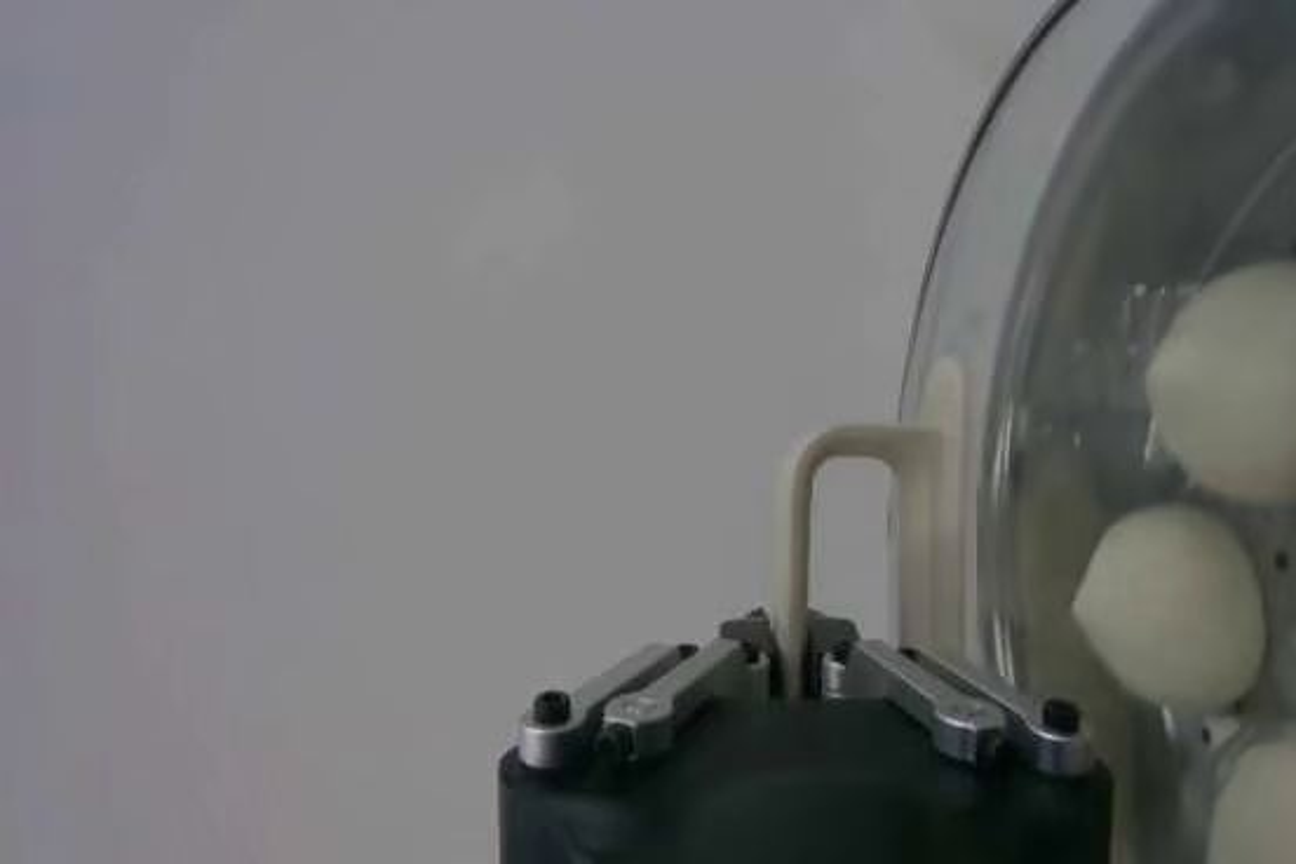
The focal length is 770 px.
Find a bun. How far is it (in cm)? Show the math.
Pixel: (1269, 379)
Edge pixels: (1253, 505), (1284, 261)
Size in pixels = sqrt((1284 - 1253)**2 + (505 - 261)**2) = 246 px
Real size ~ 7.4 cm
Depth = focal length * real size / size in pixels = 770 * 7.4 / 246 = 23.2 cm
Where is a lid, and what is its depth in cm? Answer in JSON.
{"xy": [1175, 355], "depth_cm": 25.7}
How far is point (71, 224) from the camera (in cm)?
52.4
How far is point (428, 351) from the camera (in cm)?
52.3
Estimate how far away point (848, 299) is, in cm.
52.9
